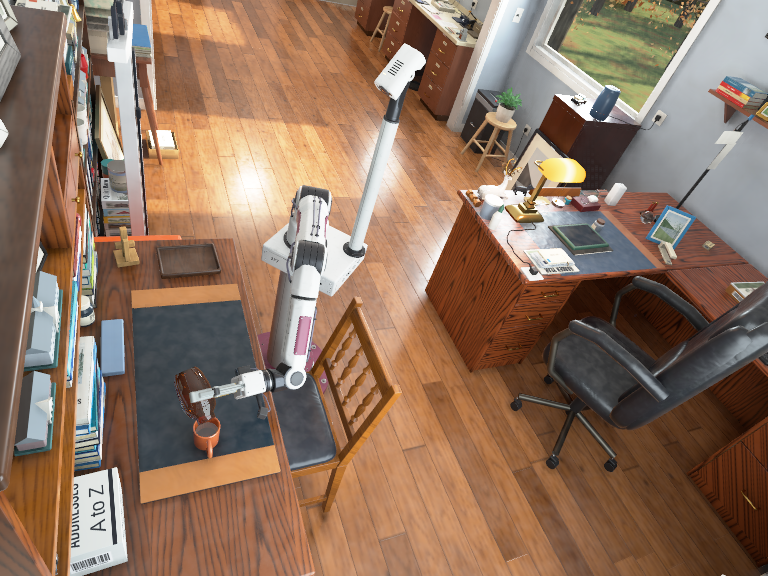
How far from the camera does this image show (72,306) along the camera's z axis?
113.1 centimetres

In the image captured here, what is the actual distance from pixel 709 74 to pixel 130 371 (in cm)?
366.6

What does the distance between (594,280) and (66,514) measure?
369.1 centimetres

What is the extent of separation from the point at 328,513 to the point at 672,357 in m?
1.630

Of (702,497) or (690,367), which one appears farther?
(702,497)

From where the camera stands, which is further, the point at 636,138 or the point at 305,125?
the point at 305,125

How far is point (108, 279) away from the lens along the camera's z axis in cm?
166.2

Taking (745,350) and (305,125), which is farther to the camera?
(305,125)

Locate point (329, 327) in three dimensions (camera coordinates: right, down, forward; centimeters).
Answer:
(-30.6, 22.2, 280.5)

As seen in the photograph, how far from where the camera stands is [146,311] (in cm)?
160.4

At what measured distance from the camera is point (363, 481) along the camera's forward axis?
2.215 metres

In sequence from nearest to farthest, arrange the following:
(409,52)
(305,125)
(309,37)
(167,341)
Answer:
1. (409,52)
2. (167,341)
3. (305,125)
4. (309,37)

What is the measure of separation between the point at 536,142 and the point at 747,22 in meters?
1.378

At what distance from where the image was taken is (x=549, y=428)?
2.697 metres

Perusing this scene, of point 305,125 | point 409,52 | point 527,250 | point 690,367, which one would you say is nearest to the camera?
point 409,52

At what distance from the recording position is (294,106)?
15.123ft

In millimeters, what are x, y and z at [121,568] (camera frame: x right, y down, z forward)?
(-581, 620, 1105)

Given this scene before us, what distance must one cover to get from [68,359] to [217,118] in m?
3.503

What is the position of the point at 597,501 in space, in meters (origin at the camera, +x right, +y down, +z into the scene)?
(1.047, 1.047, 2.451)

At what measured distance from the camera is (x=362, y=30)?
6689mm

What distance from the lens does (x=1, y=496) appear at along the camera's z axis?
531mm

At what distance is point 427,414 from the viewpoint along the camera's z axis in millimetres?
2558

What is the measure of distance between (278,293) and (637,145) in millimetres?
3004
